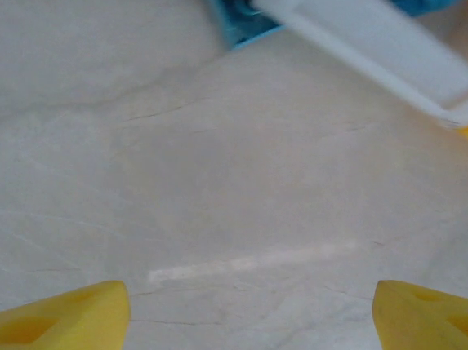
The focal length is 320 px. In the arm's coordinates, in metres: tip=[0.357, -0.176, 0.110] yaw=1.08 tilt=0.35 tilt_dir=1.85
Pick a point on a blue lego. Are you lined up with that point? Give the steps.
Blue lego: pixel (242, 24)
Spot straight below the gripper: (209, 208)
Error right in the picture ≈ 0.013 m
Error up in the picture ≈ 0.088 m
Picture right, in the arm's axes = (cos(yaw), sin(yaw)) = (cos(1.08), sin(1.08)) = (0.471, 0.882)
Picture up, in the arm's axes = (-sin(yaw), cos(yaw)) = (-0.882, 0.471)
Move = error right × picture right + error up × picture up = 0.013 × (0.471, 0.882) + 0.088 × (-0.882, 0.471) = (-0.071, 0.053) m
New position = tip + move = (0.357, -0.176) + (-0.071, 0.053) = (0.286, -0.123) m
Length of the move = √((-0.071)² + 0.053²) = 0.089 m
Lined up (within 0.02 m)? 0.089 ≥ 0.02, so no
